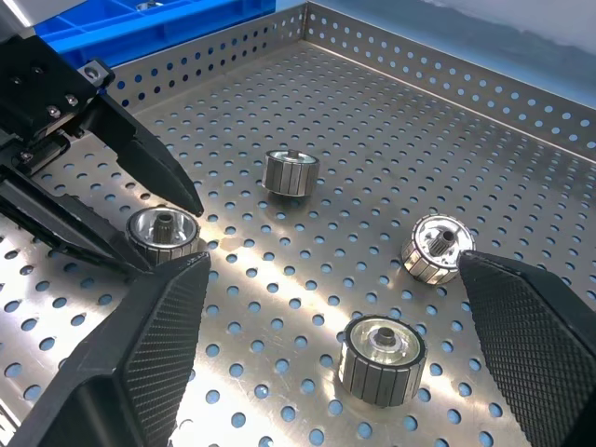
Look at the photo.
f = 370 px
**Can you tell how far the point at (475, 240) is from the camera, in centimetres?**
26.2 cm

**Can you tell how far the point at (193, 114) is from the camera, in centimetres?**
32.7 cm

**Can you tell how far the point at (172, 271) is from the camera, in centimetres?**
8.1 cm

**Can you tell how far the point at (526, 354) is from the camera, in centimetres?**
7.2 cm

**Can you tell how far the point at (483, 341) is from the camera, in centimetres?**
9.0 cm

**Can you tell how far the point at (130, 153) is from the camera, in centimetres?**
20.5 cm

